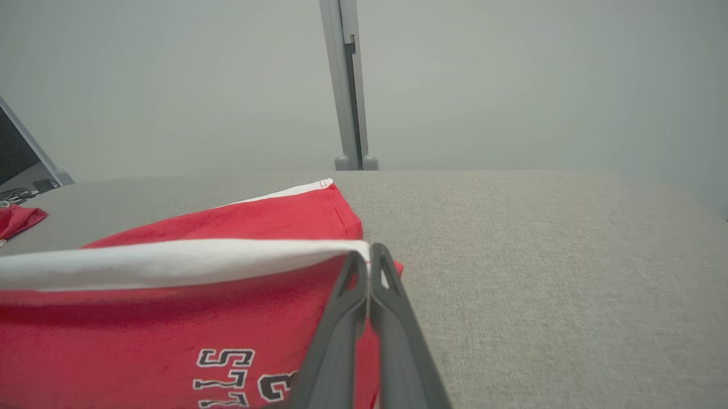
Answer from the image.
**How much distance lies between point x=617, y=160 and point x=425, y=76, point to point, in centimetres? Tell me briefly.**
About 48.9 centimeters.

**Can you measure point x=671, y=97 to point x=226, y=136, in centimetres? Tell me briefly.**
Approximately 101.5 centimeters.

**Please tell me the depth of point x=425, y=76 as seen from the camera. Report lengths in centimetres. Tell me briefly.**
Around 58.9 centimeters.

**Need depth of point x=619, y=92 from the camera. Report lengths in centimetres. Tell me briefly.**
The camera is 54.5 centimeters from point x=619, y=92.

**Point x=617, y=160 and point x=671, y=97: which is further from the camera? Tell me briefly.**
I'd go with point x=617, y=160.

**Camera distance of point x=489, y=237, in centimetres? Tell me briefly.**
Around 26.5 centimeters.

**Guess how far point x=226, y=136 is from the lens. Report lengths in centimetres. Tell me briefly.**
74.8 centimeters from the camera.

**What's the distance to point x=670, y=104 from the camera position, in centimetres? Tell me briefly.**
Maybe 53.9 centimeters.

